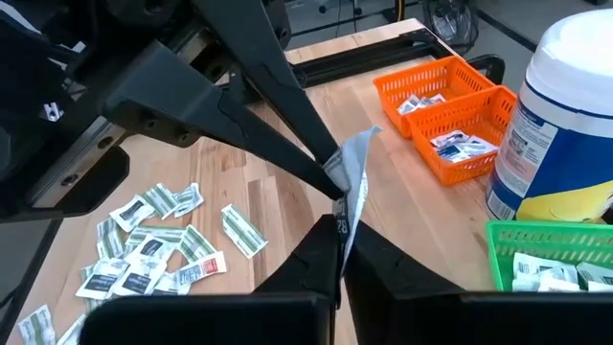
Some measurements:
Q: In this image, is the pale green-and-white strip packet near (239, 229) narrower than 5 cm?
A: yes
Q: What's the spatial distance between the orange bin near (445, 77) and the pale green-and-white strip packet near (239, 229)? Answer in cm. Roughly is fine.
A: Somewhere around 43 cm.
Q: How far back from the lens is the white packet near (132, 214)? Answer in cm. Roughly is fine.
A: That's 48 cm.
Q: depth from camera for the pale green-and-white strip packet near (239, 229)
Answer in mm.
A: Depth: 429 mm.
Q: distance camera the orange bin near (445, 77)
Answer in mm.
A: Its depth is about 539 mm.
